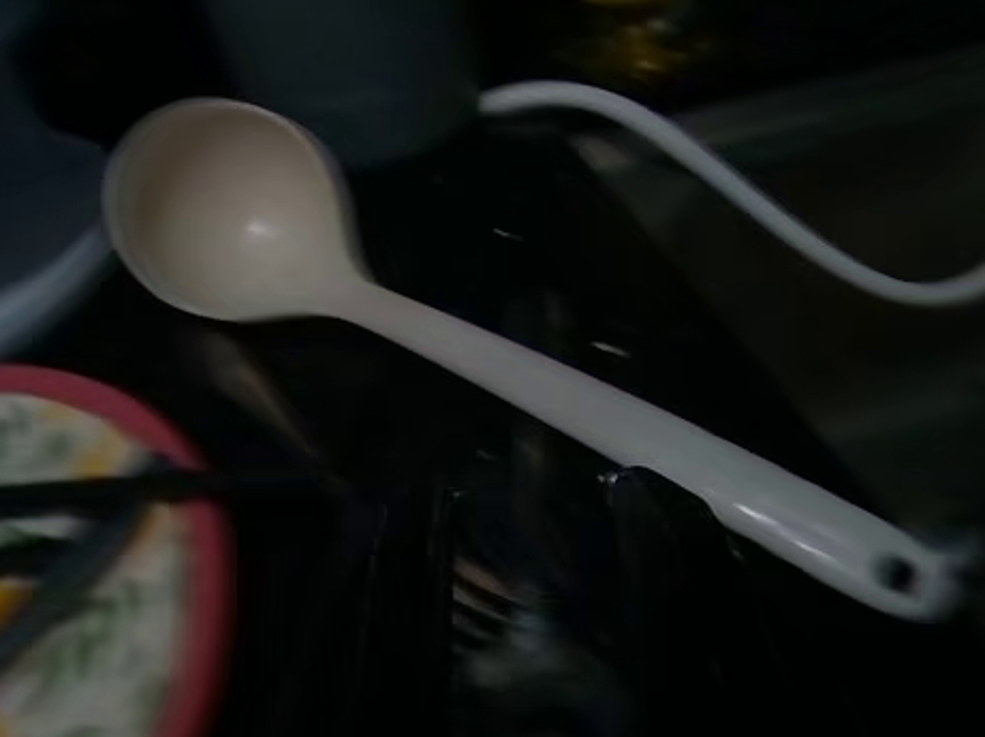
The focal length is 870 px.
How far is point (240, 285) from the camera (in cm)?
28.0
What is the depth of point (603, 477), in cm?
21.5
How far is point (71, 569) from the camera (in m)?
0.20
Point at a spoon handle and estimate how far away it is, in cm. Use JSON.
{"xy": [838, 543], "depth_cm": 18.3}
